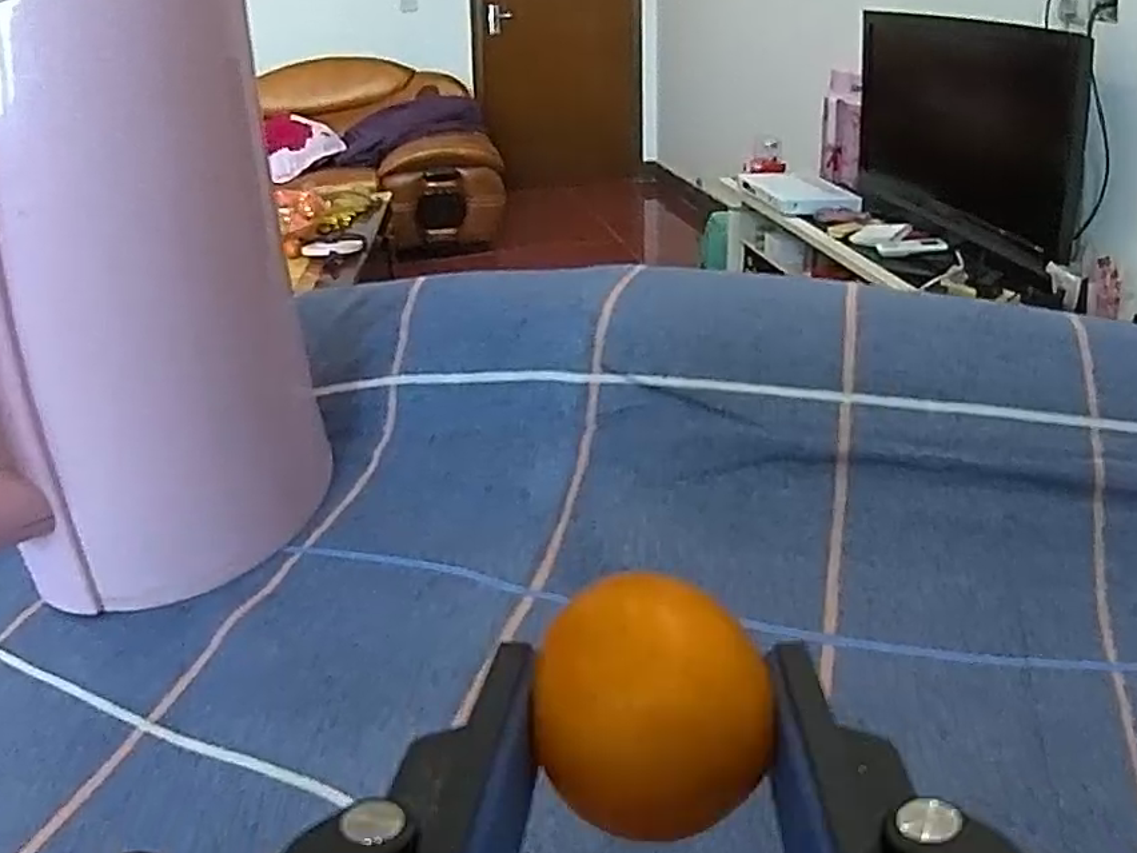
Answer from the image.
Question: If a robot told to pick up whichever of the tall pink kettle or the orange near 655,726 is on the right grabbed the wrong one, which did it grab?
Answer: The tall pink kettle

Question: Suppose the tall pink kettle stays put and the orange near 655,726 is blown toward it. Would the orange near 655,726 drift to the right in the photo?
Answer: No

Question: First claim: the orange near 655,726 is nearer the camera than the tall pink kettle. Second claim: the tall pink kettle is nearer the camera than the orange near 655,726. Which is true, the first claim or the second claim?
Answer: The first claim

